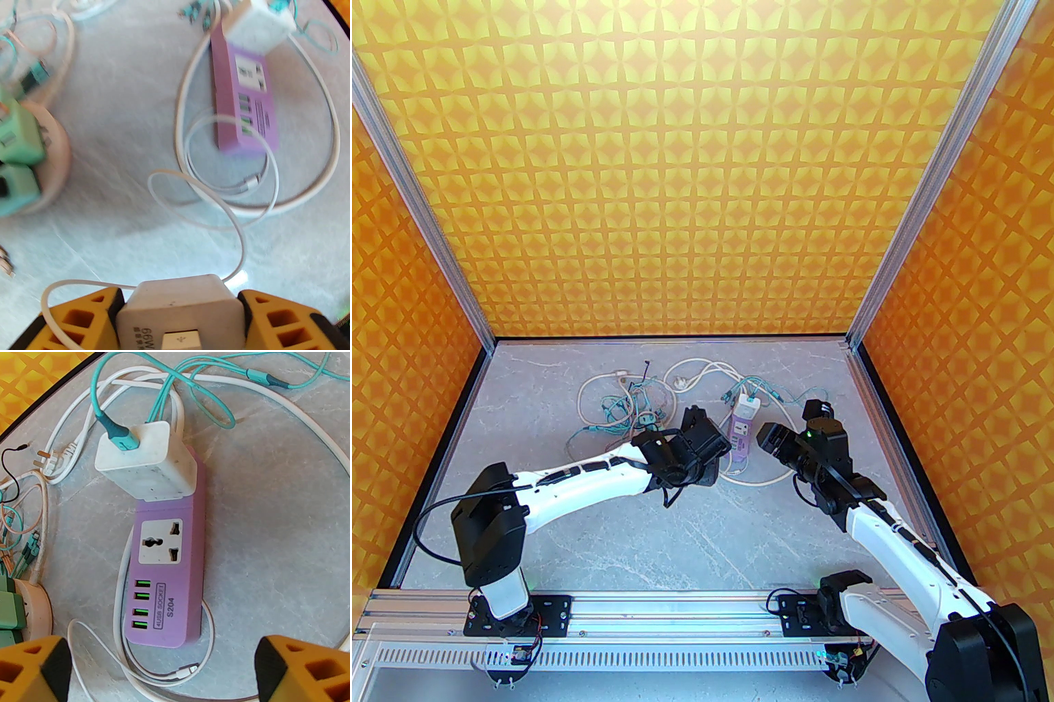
Is my end effector aligned on the purple rectangular socket strip at (171, 589) inside 4.1 centimeters? -> No
Is the gripper going to be short of the purple rectangular socket strip at (171, 589) even after moving 20 centimeters in the direction it points? -> No
